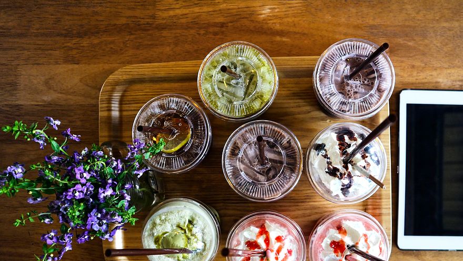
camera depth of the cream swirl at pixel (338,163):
589 mm
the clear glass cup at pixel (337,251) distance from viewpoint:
599 mm
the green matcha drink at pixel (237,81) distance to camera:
603 mm
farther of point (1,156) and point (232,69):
Point (1,156)
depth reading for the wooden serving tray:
643 mm
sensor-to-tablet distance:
678 mm
